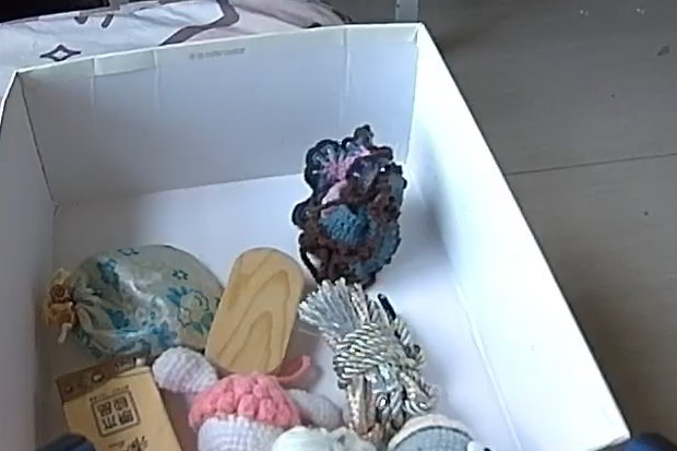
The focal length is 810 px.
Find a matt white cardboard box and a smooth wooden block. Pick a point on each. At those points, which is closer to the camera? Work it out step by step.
Matt white cardboard box: at (240, 129), depth ≈ 51.9 cm
Smooth wooden block: at (256, 309), depth ≈ 43.9 cm
Compare the depths: 43.9 < 51.9
Answer: smooth wooden block
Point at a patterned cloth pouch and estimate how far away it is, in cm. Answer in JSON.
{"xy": [143, 298], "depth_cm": 43.2}
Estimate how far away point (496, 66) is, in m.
0.981
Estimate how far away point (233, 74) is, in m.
0.496
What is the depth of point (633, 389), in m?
0.683
